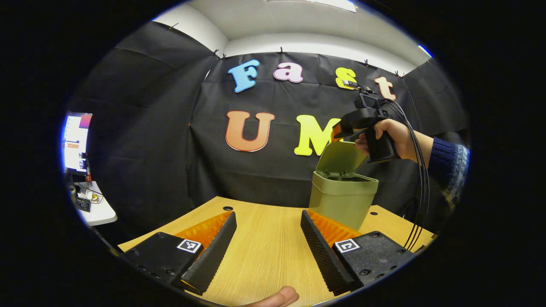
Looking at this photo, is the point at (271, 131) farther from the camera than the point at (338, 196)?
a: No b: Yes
b
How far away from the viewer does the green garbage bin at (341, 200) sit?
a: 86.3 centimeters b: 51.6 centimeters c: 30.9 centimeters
c
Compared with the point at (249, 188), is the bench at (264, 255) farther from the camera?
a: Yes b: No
b
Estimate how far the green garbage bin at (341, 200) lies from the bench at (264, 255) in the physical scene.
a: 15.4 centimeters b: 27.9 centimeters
b
